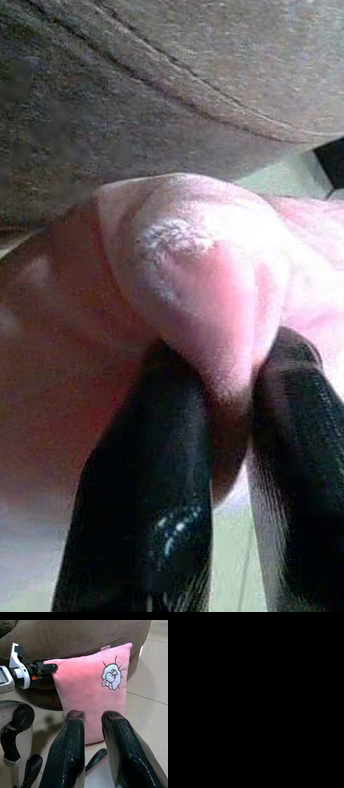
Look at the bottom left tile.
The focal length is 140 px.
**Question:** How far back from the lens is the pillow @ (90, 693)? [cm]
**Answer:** Approximately 46 centimeters

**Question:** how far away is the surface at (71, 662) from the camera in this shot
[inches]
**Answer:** Approximately 17 inches

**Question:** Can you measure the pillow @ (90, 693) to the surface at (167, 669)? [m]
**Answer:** Approximately 0.64 meters

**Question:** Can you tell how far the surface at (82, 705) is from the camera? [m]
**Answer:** Approximately 0.48 meters

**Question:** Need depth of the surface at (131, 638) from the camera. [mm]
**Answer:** Approximately 562 millimeters

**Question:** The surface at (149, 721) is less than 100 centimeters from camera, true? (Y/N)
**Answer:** Y

